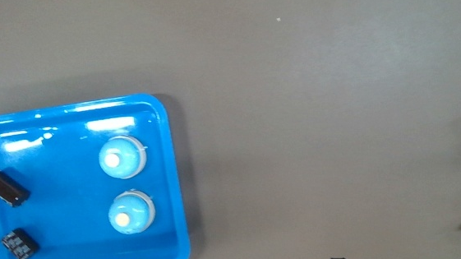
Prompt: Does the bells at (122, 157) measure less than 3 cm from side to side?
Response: nope

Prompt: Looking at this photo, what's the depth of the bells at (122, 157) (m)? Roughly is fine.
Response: Depth: 0.45 m.

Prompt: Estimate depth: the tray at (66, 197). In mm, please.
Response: 498 mm or so.

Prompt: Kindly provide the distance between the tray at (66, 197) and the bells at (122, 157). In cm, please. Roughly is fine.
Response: Somewhere around 14 cm.

